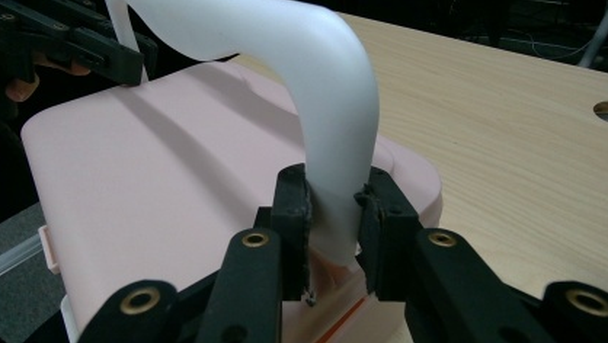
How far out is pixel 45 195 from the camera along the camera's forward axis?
147 mm

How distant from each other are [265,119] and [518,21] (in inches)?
86.63

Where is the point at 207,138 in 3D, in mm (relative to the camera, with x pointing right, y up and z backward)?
(-54, 18, -176)

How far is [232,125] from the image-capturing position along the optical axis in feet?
0.602

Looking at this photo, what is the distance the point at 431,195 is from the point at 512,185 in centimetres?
23.5

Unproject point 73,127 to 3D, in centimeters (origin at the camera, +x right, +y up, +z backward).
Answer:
(-14.0, 2.7, -19.0)

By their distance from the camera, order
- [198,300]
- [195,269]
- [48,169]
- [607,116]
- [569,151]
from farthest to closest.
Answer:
[607,116]
[569,151]
[48,169]
[195,269]
[198,300]

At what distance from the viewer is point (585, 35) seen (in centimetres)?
157.2

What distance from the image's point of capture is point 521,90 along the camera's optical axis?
0.414 meters

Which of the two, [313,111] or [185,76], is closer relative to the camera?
[313,111]

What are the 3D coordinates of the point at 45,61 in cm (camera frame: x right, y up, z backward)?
(-18.7, 8.0, -22.6)

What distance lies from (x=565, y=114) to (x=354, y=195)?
0.417 meters

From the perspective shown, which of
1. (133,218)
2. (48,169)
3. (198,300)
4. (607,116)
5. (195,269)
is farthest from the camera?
(607,116)

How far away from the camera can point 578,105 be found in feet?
1.248

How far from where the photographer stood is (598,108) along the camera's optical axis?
1.245 ft

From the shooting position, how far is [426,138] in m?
0.375

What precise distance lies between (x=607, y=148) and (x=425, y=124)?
18.1 centimetres

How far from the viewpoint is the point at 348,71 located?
0.245 ft

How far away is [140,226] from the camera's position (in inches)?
4.72

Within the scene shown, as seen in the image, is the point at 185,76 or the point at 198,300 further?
the point at 185,76

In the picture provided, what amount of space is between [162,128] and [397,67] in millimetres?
410

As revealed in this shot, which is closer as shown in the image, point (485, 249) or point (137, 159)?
point (137, 159)

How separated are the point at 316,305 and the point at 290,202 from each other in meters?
0.035
